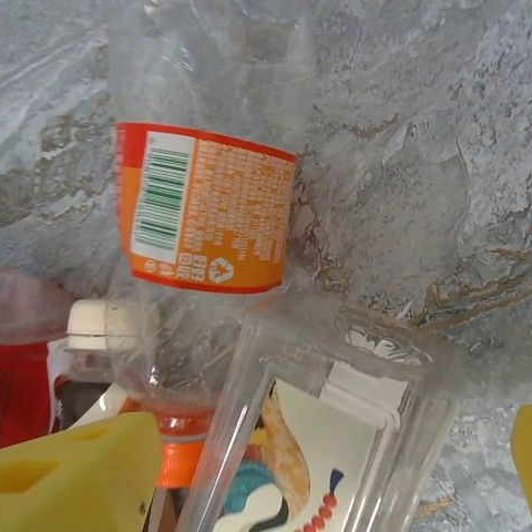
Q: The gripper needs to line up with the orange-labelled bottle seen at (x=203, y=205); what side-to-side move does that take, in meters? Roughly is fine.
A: For the fingers to line up with the orange-labelled bottle seen at (x=203, y=205), the hand should shift 0.03 m left.
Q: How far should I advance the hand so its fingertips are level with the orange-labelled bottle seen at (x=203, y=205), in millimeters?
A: The forward distance from the fingertips along the gripper's axis to the orange-labelled bottle seen at (x=203, y=205) is 37 mm.
